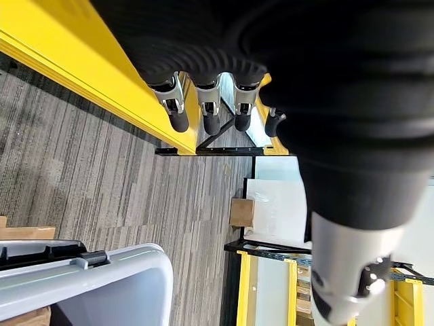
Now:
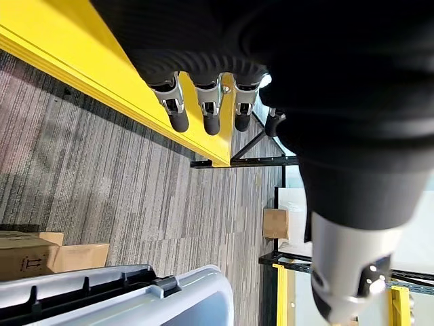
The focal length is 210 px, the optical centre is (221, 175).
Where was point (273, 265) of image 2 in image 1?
[237, 251]
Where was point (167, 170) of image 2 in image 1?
[129, 156]
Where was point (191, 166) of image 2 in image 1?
[156, 152]
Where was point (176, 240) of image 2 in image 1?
[137, 227]
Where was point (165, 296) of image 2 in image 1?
[90, 268]
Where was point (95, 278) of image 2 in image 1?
[15, 249]
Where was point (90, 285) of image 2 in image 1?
[8, 255]
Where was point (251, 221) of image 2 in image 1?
[218, 210]
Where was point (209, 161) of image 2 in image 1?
[175, 149]
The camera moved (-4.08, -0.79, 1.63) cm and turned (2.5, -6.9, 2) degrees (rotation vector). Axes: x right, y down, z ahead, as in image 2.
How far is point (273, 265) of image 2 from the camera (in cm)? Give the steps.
In image 1: (237, 251)
Lens distortion: small
Corrected for the turn = (237, 251) rotated by (-2.5, 6.9, -2) degrees = (266, 262)
Parallax in x = 266 - 273 = -7 px, too small to triangulate
Depth ≈ 150.2 cm
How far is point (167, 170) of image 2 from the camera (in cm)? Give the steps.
In image 1: (129, 156)
Lens distortion: small
Corrected for the turn = (129, 156) rotated by (-2.5, 6.9, -2) degrees = (158, 168)
Parallax in x = 158 - 167 = -9 px, too small to triangulate
Depth ≈ 80.4 cm
